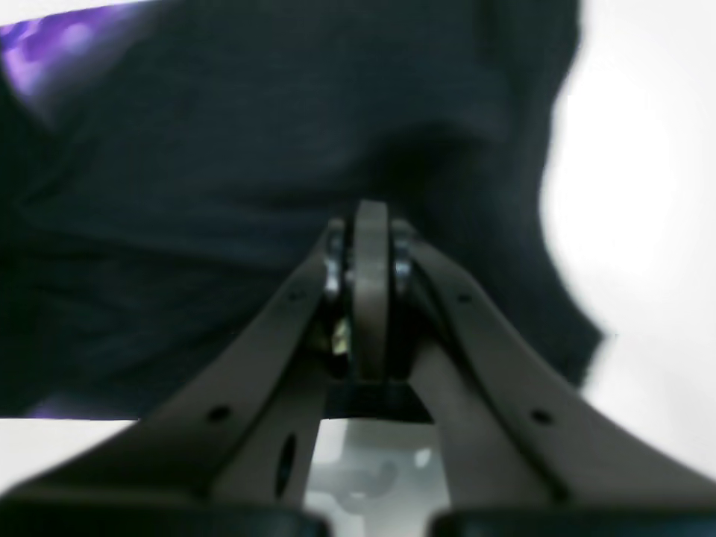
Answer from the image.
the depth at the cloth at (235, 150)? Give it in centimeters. ~18.7 cm
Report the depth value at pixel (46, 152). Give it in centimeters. ~19.2 cm
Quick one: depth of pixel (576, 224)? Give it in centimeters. ~18.6 cm
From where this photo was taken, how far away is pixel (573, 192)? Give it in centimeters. ~18.6 cm
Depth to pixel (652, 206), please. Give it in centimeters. ~18.4 cm
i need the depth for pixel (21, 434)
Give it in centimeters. ~20.0 cm
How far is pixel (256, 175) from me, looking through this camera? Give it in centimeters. ~18.6 cm
